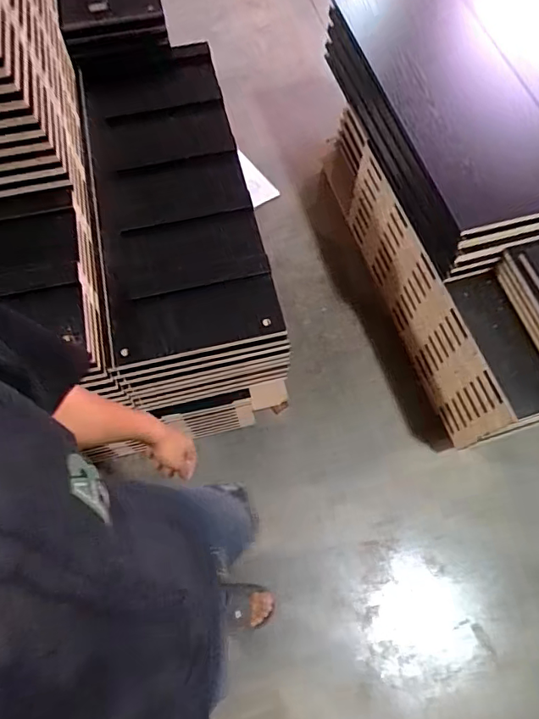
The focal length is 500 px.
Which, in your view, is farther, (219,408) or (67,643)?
(219,408)

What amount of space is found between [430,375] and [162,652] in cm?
116.9

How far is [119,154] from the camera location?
120.9 cm

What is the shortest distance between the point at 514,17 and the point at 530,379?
52.17 inches

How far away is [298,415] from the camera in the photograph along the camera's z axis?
1555 millimetres

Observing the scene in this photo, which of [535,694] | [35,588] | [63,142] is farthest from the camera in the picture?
[535,694]

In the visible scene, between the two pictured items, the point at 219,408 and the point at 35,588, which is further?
the point at 219,408

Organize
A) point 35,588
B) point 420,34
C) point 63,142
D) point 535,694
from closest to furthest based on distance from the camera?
point 35,588, point 63,142, point 535,694, point 420,34

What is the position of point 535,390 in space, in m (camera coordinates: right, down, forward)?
(0.595, 0.069, 1.127)

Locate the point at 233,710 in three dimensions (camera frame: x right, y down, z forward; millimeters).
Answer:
(-90, 877, 1259)

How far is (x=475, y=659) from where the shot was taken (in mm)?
1284

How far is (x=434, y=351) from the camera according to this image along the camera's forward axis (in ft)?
4.531

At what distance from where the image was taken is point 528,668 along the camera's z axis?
49.16 inches

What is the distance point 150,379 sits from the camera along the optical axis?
1034 mm

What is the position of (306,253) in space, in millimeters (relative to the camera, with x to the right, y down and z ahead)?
(133, -381, 1814)

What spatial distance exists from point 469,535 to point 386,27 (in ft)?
5.087

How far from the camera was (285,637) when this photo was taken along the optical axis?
1.334 metres

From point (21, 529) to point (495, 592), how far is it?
1397 mm

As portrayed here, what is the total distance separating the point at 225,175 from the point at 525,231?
2.304 ft

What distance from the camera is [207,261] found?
1027 millimetres

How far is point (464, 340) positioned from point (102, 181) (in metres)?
0.949

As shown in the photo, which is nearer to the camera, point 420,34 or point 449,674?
point 449,674

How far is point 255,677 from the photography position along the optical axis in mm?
1296
